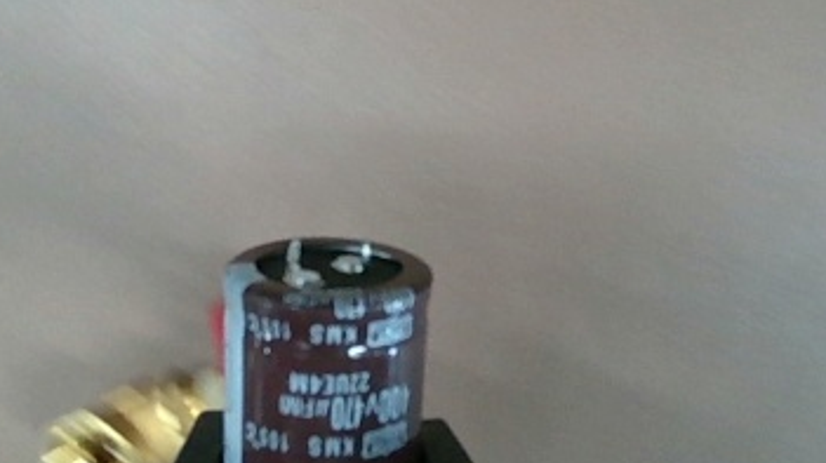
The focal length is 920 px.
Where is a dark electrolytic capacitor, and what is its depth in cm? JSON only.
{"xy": [321, 311], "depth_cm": 12.1}
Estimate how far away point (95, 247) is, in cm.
26.4
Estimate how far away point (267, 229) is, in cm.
26.4
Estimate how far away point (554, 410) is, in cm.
26.6
